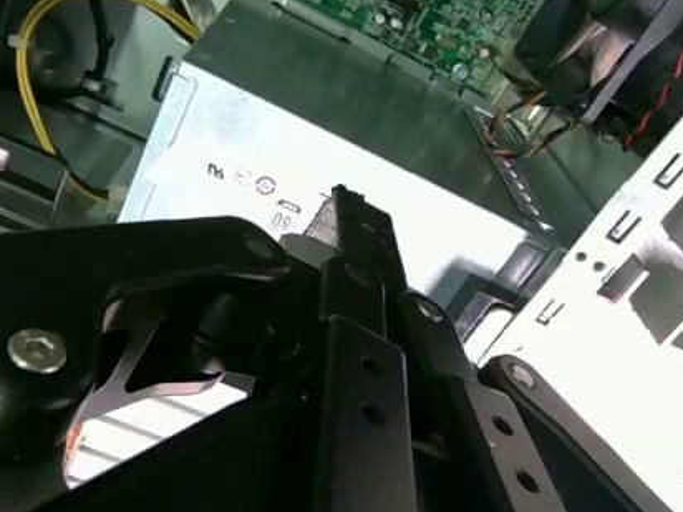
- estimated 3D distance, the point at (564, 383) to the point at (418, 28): 27.3 cm
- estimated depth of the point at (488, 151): 29.1 cm
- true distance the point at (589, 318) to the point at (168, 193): 32.0 cm
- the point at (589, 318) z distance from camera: 44.2 cm
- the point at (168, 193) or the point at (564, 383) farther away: the point at (564, 383)
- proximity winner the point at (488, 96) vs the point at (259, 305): the point at (259, 305)
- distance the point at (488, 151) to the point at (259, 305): 20.1 cm
